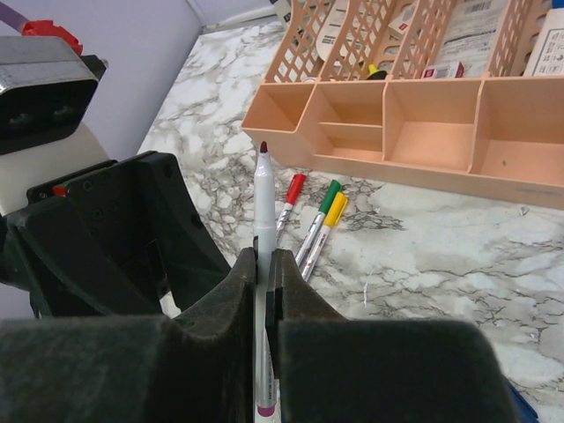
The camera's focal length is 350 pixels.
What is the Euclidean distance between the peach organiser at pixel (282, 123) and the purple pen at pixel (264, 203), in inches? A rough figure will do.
13 in.
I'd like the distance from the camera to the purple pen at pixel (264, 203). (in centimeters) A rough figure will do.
14 cm.
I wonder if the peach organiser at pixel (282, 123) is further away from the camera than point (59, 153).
Yep.
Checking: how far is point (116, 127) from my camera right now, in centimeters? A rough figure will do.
68 cm.
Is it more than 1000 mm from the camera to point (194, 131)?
Nope.
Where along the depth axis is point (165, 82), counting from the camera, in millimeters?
734 mm.
